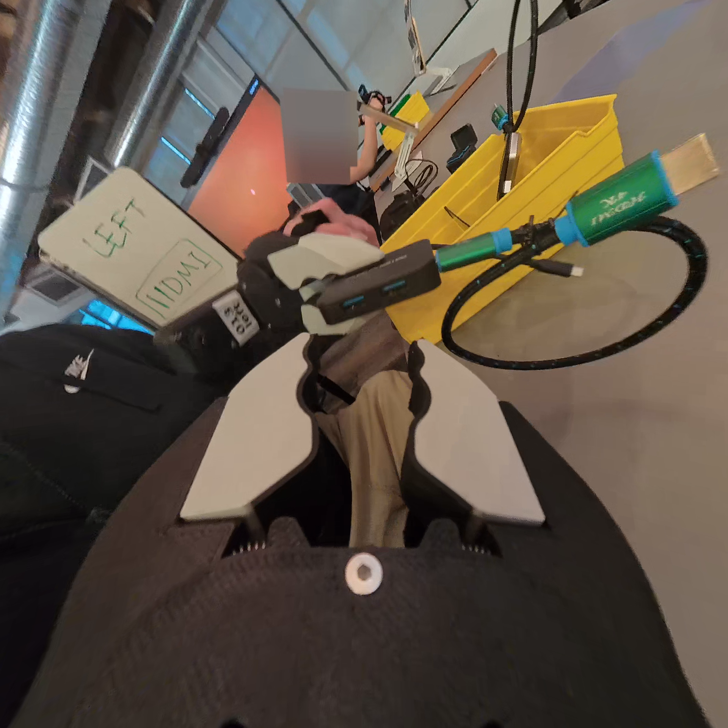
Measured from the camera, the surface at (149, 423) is 32 centimeters away.
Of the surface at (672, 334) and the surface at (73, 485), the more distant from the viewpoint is the surface at (73, 485).
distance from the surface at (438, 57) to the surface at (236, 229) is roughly 325 centimeters
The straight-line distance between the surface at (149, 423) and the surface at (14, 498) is 10 centimeters.
